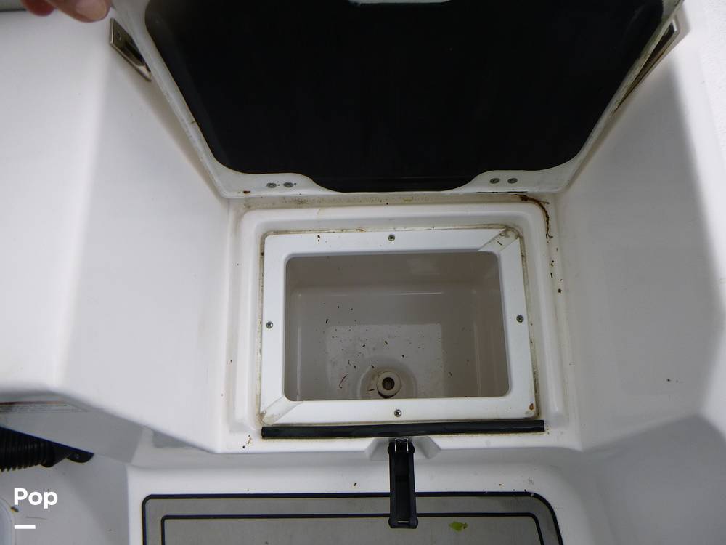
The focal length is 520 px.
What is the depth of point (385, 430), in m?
0.628
